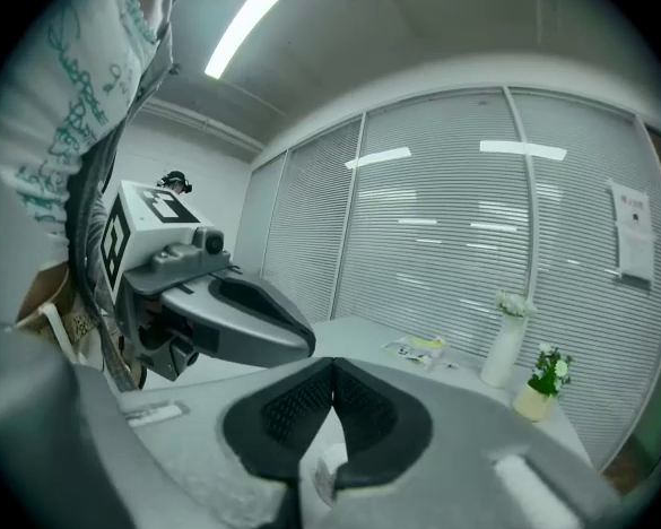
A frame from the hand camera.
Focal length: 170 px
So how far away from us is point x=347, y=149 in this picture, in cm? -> 129.3 cm
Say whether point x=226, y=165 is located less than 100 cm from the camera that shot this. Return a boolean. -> False
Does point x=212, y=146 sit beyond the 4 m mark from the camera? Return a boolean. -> False
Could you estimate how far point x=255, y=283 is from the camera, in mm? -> 154 mm
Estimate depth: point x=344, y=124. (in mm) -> 1361 mm
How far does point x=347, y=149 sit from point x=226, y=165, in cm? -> 221.6 cm
